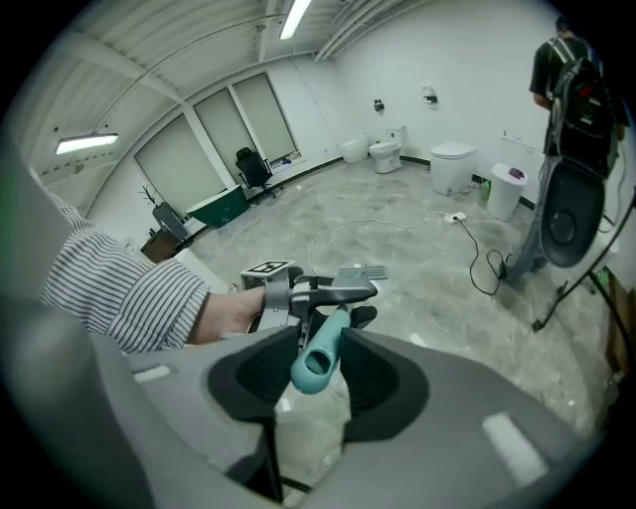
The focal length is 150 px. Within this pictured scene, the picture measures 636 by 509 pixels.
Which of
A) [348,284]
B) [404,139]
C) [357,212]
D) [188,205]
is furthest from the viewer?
[188,205]

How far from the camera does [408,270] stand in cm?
92.8

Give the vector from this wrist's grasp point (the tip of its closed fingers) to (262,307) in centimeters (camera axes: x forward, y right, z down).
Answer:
(6.4, -6.2, 1.3)

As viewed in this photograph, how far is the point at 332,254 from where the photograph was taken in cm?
126.5

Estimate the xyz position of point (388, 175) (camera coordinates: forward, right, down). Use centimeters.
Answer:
(206.1, 107.0, -121.9)

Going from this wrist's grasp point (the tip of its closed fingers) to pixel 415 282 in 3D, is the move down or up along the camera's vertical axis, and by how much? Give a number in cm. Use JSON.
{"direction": "down", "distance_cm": 13.3}

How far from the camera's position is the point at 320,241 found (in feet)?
4.74

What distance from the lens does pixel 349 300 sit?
189mm

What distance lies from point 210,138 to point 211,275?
314.5cm

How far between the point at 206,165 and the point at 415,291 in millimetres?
4140

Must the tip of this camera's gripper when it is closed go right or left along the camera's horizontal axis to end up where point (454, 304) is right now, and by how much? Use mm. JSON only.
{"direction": "right", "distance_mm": 792}

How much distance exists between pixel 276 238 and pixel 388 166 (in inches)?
80.51

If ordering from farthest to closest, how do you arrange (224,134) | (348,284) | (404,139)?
(224,134) > (404,139) > (348,284)

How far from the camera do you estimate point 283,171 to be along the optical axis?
3.24 m

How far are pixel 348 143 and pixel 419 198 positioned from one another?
2234mm

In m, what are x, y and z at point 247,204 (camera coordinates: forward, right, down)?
(2.997, -1.549, -1.077)

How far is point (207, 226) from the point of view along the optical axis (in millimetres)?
3157

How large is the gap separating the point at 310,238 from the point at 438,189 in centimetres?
157.7

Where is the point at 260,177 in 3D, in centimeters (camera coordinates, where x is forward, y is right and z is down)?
(281.5, -121.5, -159.1)

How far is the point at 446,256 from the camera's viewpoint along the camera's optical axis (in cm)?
88.3

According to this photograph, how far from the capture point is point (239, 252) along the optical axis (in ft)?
6.00

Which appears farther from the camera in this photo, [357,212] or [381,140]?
[381,140]

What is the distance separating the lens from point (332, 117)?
9.281ft

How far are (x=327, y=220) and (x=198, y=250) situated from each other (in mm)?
2642

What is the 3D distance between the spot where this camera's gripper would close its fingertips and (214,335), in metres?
0.12

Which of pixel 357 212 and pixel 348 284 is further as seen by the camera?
pixel 357 212
